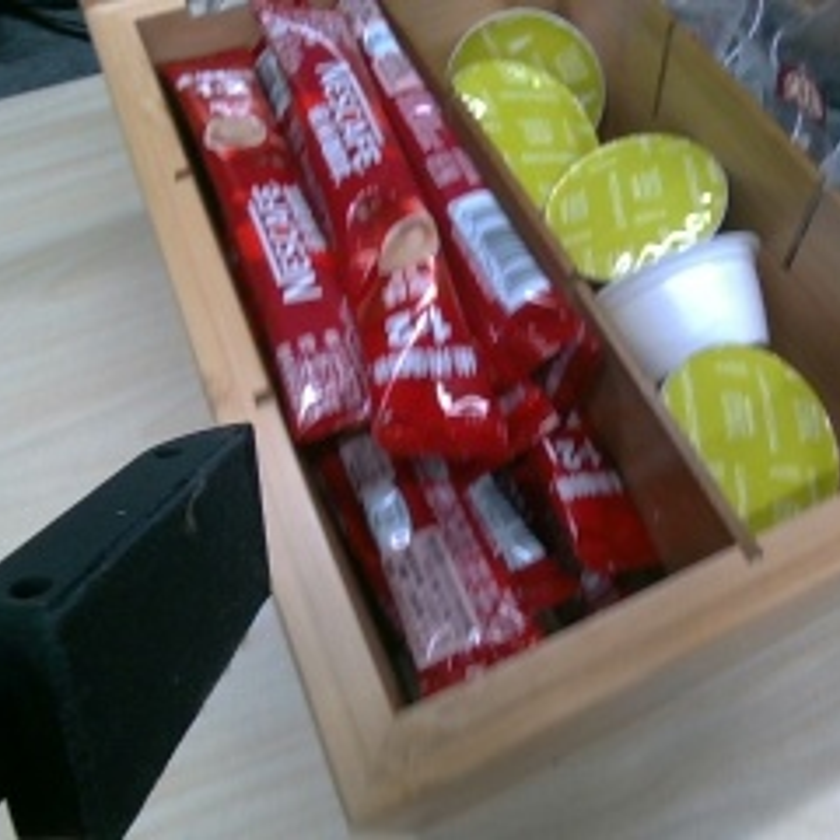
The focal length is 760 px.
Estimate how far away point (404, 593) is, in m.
0.155
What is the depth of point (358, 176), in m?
0.171
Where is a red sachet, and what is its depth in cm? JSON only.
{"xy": [285, 264], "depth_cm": 16.9}
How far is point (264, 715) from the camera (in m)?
0.190
